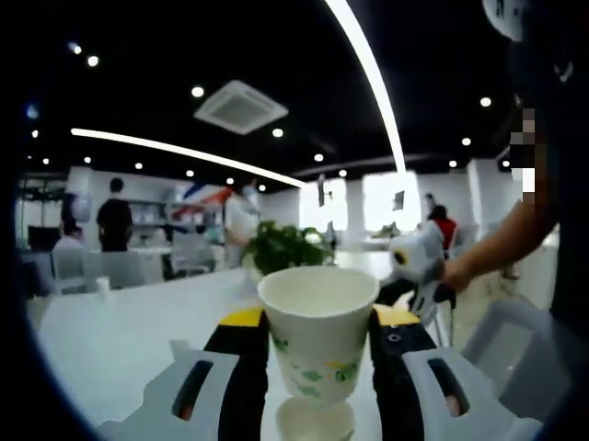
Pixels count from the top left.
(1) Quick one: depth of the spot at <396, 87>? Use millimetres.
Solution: 2059mm.
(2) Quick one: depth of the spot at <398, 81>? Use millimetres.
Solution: 1905mm.
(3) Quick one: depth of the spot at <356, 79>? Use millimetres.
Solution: 1981mm.
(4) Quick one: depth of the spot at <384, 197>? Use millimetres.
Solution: 5390mm.
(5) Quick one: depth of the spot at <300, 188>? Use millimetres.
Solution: 6594mm.
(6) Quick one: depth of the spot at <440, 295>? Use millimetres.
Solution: 227mm.
